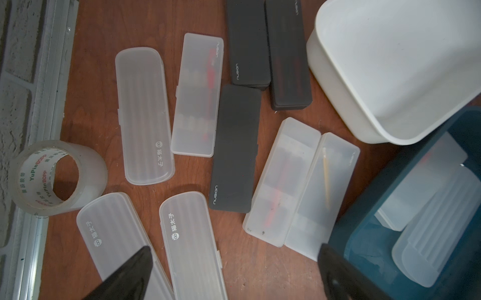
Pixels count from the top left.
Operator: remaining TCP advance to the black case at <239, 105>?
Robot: around 22.7 cm
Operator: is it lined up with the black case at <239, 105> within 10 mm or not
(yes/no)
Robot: no
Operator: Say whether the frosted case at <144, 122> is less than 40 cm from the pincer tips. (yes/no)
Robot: yes
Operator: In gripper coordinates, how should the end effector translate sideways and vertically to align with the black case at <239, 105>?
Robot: right: 0.4 cm, up: 2.6 cm
